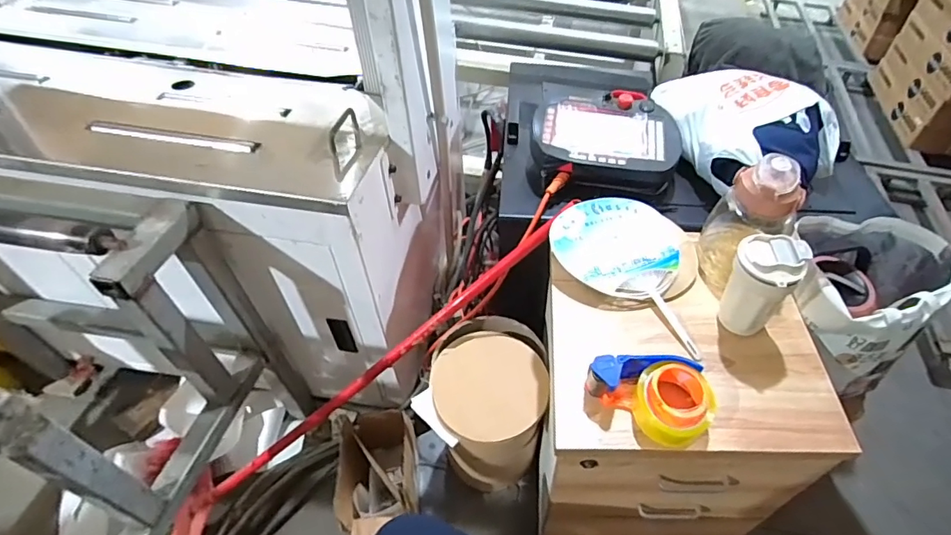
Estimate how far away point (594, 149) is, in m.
0.903
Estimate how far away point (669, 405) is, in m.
0.606
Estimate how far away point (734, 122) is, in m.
0.889
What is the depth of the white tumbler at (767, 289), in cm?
70.9
